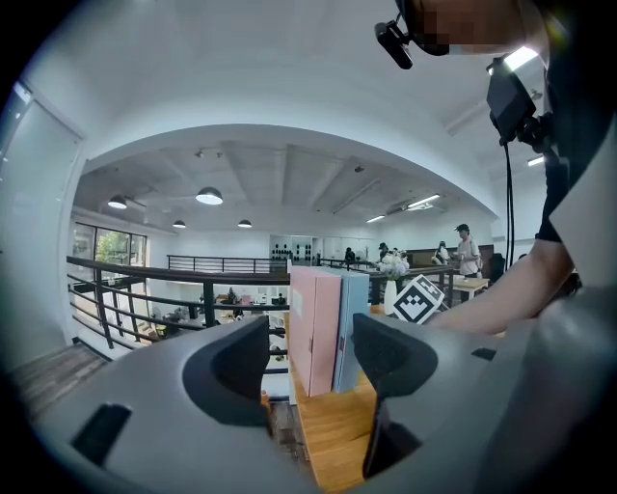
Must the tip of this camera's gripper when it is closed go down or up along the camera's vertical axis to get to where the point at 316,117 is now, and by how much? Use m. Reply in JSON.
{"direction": "up", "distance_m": 1.196}

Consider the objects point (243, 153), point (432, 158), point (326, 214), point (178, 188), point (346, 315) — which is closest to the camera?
point (346, 315)

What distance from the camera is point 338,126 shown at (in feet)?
3.551

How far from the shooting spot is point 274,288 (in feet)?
21.845

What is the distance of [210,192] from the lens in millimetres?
2216

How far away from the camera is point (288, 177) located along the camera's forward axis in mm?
4302

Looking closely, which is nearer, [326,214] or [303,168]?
[303,168]

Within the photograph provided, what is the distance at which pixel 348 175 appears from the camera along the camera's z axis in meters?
3.935

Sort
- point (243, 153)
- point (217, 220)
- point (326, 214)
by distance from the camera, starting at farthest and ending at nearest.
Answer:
point (326, 214) > point (217, 220) > point (243, 153)

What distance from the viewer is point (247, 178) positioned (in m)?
4.190

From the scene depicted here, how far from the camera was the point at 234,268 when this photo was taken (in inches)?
244.83

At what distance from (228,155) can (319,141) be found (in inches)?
120.65

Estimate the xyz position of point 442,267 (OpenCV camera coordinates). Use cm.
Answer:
(155.1, 25.6, 135.6)

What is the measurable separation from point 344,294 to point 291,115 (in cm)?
142.4

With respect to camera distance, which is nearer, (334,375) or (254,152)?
(334,375)

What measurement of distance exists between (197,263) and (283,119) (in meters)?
7.180

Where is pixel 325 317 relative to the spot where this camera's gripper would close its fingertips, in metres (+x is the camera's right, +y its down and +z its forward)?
(0.025, 0.098, 0.178)

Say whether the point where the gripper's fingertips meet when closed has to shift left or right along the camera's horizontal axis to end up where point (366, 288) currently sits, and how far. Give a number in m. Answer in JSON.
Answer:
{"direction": "right", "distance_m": 0.114}

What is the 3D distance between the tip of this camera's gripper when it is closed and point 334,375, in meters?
0.321

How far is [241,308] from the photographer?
2.967ft

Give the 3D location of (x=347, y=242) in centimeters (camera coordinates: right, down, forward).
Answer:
(191.9, -17.0, 726.4)

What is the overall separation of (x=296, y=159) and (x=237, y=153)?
4.880 ft

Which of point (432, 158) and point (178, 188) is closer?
point (432, 158)

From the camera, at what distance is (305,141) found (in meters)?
1.140

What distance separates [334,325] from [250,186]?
17.570ft

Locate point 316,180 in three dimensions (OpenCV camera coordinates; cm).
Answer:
(22.7, -213.3, 453.1)

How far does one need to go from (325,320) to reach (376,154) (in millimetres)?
1585
